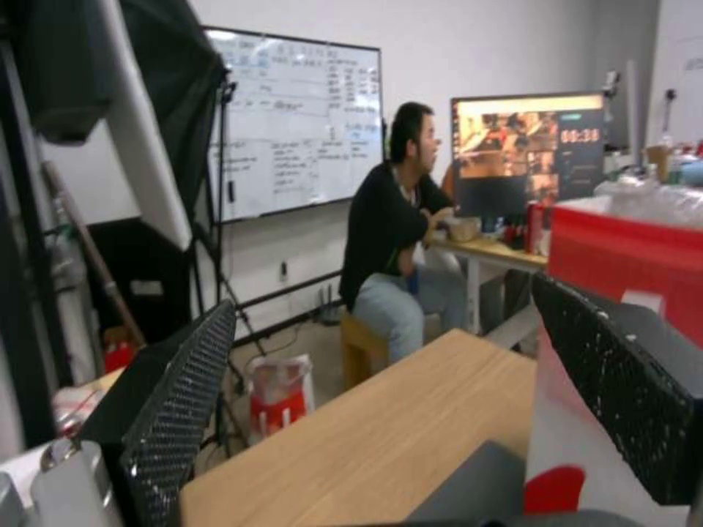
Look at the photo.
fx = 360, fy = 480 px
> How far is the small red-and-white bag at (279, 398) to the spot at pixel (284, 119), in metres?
Approximately 1.44 meters.
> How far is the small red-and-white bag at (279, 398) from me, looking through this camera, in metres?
Approximately 1.64 meters.
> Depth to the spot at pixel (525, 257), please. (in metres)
Approximately 1.35 meters.
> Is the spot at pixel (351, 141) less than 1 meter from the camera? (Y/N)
N.
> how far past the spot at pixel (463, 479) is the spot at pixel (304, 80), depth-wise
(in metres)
Approximately 1.98 meters.
